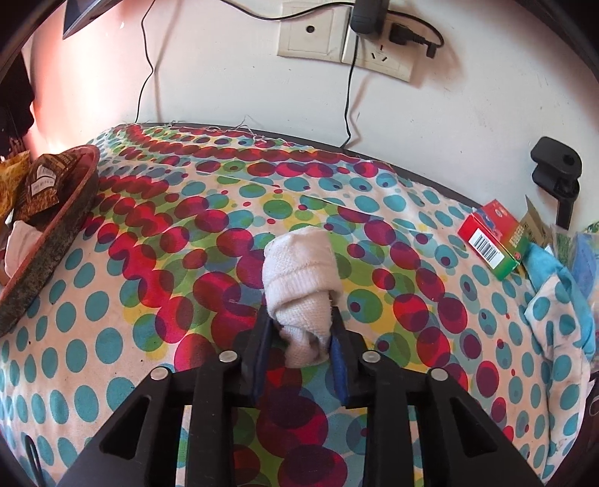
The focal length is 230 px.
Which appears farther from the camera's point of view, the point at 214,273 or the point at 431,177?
the point at 431,177

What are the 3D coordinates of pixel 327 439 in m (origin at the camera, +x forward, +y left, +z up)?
(0.088, -0.015, -0.093)

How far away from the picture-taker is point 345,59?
7.71 inches

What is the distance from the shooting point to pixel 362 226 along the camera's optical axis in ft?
0.62

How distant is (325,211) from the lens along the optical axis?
19.6 centimetres

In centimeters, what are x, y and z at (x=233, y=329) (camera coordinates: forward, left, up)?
(12.2, 3.7, -4.3)

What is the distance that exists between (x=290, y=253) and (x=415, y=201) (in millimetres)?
179

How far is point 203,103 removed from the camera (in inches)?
11.75

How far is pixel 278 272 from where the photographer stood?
4.26 inches

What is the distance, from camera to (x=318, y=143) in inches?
11.41

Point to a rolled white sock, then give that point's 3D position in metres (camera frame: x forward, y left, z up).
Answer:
(299, 270), at (0.106, -0.001, -0.007)

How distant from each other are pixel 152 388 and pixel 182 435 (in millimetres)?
52

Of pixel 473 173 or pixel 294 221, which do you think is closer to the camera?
pixel 294 221

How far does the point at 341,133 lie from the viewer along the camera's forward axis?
0.28 meters

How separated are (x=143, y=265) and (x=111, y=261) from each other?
0.04m

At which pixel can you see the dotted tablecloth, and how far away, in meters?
[149, 292], 0.129 meters

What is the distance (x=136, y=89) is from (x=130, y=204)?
35.5cm

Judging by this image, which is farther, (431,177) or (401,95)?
(431,177)

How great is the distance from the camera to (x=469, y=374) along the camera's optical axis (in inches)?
4.31

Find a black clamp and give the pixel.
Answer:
(558, 168)
